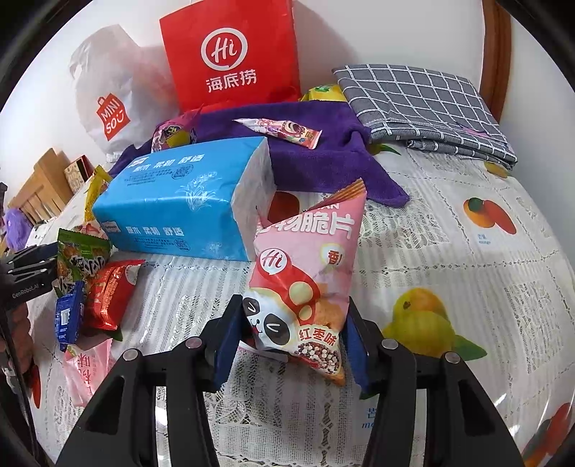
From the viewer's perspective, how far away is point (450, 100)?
0.281 metres

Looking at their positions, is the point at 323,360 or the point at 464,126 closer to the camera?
the point at 323,360

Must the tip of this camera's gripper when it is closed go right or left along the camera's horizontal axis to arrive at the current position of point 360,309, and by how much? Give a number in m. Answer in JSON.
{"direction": "right", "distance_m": 0.039}

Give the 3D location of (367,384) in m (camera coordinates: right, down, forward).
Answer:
(0.026, 0.048, 0.061)

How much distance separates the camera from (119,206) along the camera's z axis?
0.430ft

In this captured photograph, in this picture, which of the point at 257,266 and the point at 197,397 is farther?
the point at 257,266

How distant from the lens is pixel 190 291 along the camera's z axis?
141 millimetres

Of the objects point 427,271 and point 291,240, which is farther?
point 427,271

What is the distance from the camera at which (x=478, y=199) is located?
179mm

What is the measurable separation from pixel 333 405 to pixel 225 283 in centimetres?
10.2

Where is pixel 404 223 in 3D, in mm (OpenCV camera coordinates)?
(92, -17, 165)

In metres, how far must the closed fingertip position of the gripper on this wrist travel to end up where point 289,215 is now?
0.080

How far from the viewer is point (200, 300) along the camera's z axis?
136 millimetres

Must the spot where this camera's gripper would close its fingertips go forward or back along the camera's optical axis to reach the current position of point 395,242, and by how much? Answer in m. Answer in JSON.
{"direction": "forward", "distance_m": 0.025}

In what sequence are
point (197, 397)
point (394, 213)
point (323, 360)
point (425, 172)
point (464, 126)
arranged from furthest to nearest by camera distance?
point (464, 126), point (425, 172), point (394, 213), point (323, 360), point (197, 397)

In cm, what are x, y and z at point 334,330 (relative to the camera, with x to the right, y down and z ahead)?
(1.8, 3.7, 8.9)

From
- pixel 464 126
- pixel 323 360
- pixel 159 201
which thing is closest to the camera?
pixel 323 360

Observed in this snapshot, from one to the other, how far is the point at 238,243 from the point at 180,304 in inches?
2.36

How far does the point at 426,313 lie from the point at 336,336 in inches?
2.72

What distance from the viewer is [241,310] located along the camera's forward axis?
101 mm

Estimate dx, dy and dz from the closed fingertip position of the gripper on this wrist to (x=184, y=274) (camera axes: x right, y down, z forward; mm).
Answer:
(-82, -14, 21)

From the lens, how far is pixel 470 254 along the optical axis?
137mm

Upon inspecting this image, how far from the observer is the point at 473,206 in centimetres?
17.2

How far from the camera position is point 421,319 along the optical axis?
113 millimetres

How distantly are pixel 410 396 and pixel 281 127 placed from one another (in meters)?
0.293

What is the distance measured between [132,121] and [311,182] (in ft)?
1.318

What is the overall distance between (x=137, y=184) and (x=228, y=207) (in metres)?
0.091
